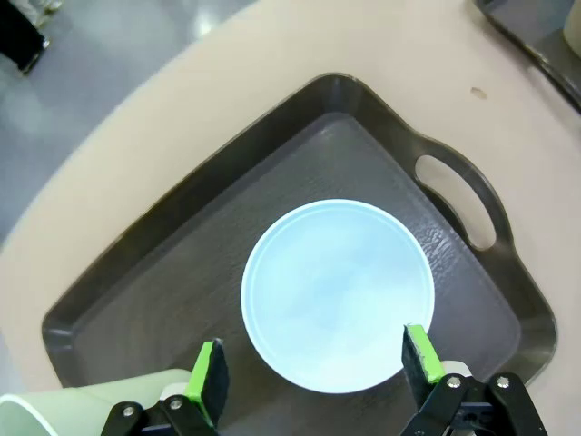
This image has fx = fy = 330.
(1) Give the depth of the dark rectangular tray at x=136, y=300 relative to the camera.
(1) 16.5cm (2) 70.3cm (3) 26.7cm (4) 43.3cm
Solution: (3) 26.7cm
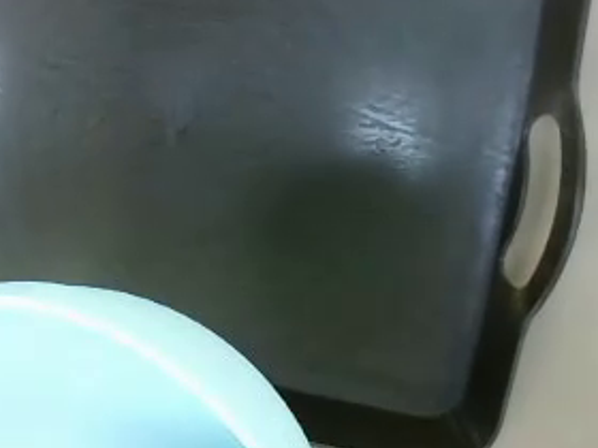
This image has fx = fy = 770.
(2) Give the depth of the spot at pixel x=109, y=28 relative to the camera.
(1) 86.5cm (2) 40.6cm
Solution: (2) 40.6cm
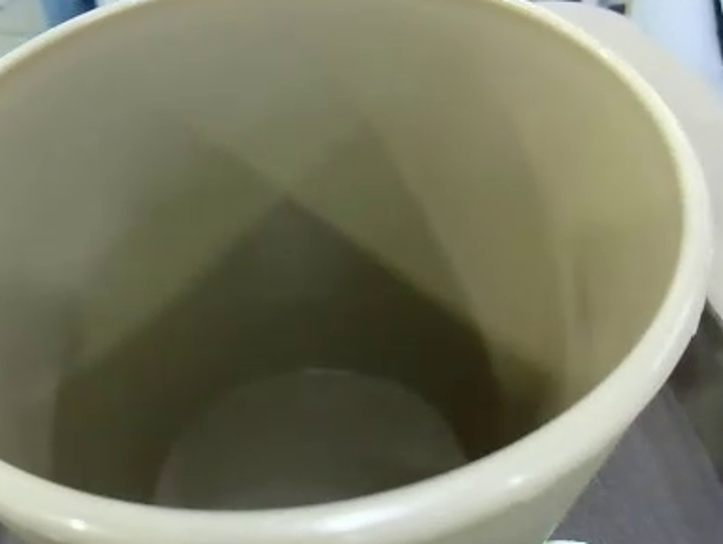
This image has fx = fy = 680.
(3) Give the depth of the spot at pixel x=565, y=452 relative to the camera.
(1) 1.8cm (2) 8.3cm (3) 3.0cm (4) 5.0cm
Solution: (4) 5.0cm
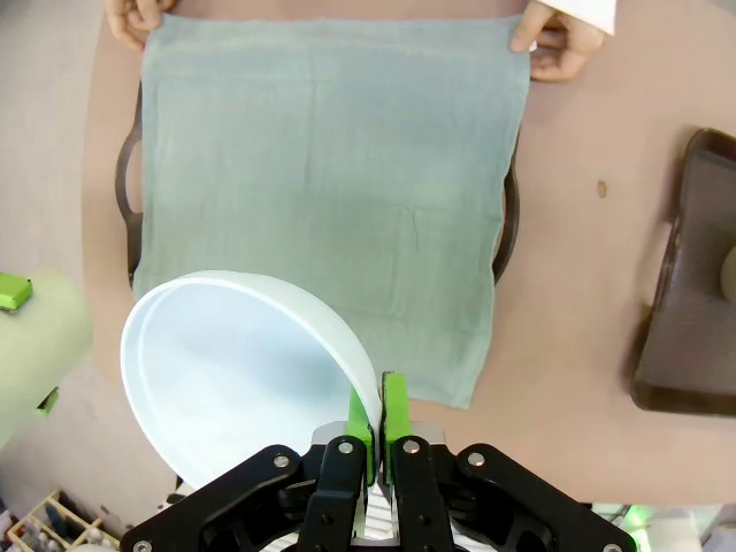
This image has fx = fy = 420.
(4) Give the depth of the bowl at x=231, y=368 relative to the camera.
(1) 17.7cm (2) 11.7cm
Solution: (1) 17.7cm
